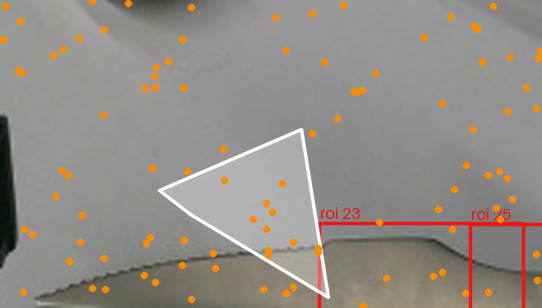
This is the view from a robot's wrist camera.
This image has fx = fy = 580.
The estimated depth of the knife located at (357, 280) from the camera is 14.3 cm.
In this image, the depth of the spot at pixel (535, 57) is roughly 18.0 cm.
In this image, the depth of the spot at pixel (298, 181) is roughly 16.0 cm.
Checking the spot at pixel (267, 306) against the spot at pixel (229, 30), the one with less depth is the spot at pixel (267, 306).
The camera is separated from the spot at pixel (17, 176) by 16.6 cm.
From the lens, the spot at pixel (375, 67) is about 18.2 cm away.
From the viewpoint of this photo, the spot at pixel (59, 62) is 19.1 cm away.
